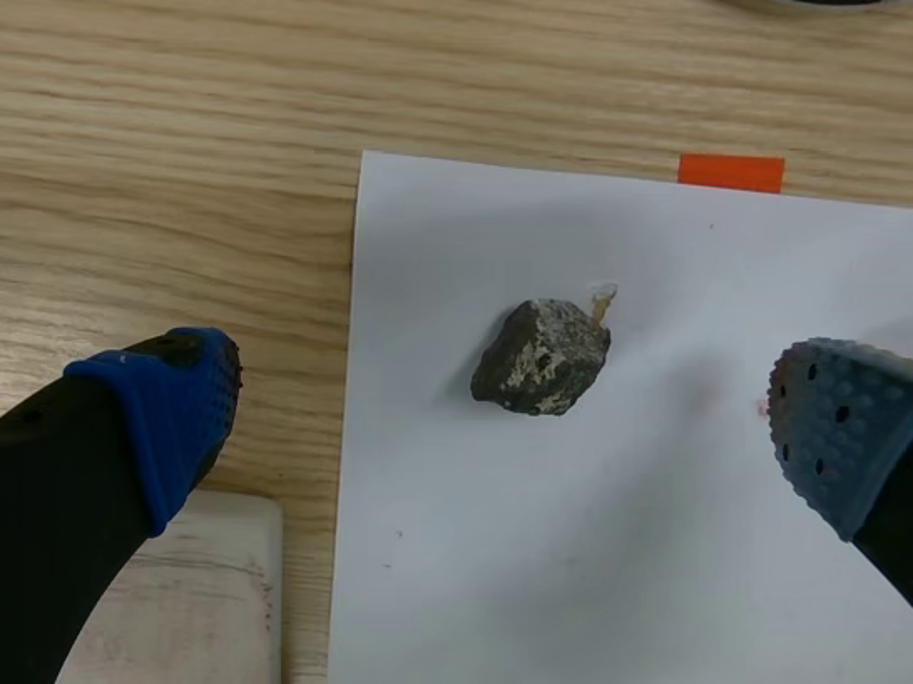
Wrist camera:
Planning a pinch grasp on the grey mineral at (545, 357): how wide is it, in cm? 2.0 centimeters
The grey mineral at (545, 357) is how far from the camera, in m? 0.115 meters
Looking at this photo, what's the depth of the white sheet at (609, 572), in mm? 155 millimeters
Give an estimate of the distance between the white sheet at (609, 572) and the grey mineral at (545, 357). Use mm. 69 millimeters
